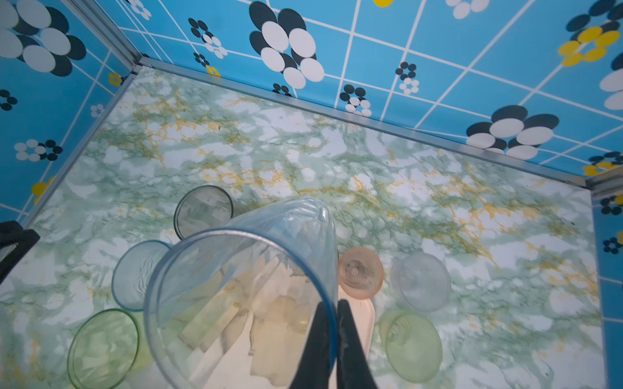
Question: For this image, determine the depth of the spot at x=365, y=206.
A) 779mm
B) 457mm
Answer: B) 457mm

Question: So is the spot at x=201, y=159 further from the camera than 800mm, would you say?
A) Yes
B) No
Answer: B) No

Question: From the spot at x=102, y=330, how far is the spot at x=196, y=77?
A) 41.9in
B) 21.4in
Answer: B) 21.4in

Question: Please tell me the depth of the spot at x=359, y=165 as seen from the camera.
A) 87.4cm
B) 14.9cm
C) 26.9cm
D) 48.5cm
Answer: D) 48.5cm

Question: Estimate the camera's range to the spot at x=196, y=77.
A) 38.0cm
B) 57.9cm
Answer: B) 57.9cm

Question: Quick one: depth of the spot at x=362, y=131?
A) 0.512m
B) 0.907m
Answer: A) 0.512m

